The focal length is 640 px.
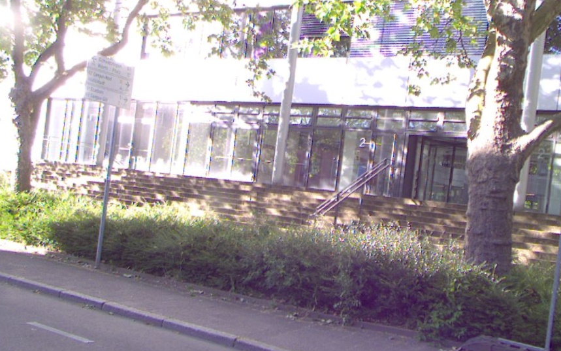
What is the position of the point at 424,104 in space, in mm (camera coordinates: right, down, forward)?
(4936, -2315, 22130)

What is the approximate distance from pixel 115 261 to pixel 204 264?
79.0 inches

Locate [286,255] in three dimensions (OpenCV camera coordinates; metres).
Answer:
(0.09, 1.14, 9.49)

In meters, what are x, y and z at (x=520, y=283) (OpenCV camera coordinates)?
(3.18, 1.38, 8.42)

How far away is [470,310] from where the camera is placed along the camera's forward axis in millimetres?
7992

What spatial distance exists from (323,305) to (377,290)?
0.83 meters

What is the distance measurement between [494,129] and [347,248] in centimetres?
272

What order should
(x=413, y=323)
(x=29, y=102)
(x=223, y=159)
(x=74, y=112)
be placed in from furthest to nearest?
(x=74, y=112)
(x=223, y=159)
(x=29, y=102)
(x=413, y=323)

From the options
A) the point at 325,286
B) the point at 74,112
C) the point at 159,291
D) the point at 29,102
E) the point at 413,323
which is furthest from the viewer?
the point at 74,112

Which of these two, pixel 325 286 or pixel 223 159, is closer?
pixel 325 286

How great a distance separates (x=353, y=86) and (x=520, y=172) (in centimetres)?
1532

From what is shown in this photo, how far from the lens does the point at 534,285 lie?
27.5 feet

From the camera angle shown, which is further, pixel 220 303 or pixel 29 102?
pixel 29 102

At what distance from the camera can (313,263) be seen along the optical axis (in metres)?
9.49

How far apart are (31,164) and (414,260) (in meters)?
9.12

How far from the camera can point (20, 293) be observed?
899 centimetres

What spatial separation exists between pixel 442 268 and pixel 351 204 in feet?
30.8

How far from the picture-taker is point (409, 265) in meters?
8.74

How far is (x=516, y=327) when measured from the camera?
766 centimetres

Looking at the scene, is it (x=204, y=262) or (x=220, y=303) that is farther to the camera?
(x=204, y=262)

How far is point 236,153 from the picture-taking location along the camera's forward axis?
100 ft

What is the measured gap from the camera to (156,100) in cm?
2921

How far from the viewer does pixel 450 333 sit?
8.04 m
